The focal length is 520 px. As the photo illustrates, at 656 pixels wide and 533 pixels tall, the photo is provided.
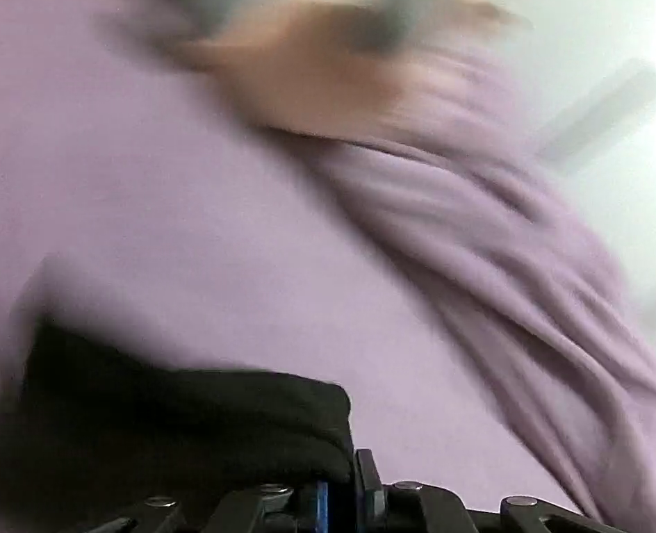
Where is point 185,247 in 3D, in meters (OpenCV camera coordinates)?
(-0.092, -0.014, 0.330)

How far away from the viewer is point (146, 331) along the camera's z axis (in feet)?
0.851

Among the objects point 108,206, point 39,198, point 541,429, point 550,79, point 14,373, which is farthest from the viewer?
point 550,79

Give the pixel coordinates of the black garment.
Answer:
[167, 415]

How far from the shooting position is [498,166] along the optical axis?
24.79 inches

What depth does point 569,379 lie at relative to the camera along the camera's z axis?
56.3 cm

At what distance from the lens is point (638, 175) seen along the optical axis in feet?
5.878

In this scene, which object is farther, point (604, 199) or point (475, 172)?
point (604, 199)

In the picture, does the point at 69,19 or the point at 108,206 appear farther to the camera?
the point at 69,19

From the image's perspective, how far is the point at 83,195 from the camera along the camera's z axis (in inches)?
11.20

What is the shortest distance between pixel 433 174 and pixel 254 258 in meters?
0.287

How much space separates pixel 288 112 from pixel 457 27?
229 millimetres

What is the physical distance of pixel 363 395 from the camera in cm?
37.6

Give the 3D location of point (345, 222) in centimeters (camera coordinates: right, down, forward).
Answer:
(1.8, -4.8, 56.8)

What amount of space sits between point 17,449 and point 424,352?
406 mm

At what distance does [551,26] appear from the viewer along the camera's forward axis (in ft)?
5.886

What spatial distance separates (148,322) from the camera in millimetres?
264

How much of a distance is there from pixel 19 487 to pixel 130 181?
221 mm
